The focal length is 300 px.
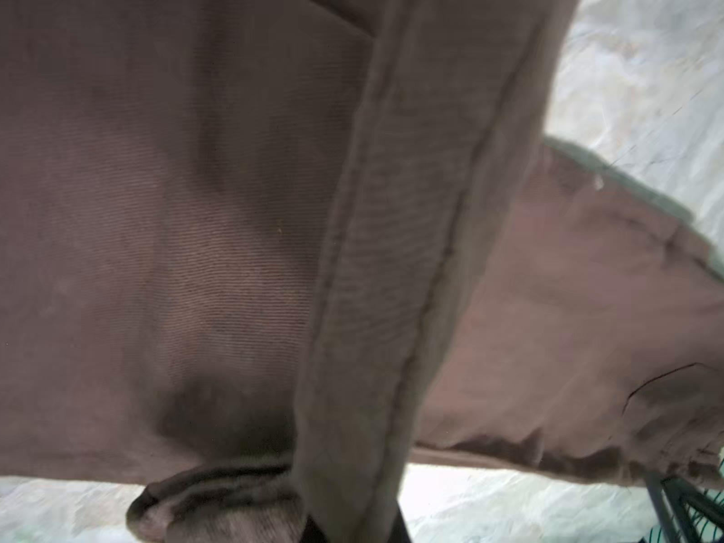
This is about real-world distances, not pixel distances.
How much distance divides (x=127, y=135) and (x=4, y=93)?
4.5 centimetres

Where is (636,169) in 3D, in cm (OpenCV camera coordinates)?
(18.9, -6.6, 22.0)

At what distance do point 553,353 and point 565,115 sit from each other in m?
0.172

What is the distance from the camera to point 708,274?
246mm

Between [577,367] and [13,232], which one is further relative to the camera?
[577,367]

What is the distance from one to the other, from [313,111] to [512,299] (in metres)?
0.177

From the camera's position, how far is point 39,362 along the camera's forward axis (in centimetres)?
13.3

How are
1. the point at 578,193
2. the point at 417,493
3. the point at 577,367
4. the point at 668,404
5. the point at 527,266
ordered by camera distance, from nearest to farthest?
the point at 578,193
the point at 527,266
the point at 577,367
the point at 417,493
the point at 668,404

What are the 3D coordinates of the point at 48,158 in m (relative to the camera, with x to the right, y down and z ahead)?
(-0.124, -0.042, 0.116)

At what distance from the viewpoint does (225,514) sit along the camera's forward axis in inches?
2.80

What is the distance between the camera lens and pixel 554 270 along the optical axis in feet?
0.718

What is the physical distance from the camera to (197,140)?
12.6 cm

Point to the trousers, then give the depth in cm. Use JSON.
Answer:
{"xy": [157, 235], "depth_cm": 12.8}

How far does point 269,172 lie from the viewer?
13.1cm

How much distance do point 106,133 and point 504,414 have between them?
0.329m

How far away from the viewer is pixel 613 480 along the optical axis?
0.341m

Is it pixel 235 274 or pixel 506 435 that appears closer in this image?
pixel 235 274

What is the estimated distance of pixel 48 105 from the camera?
0.380ft
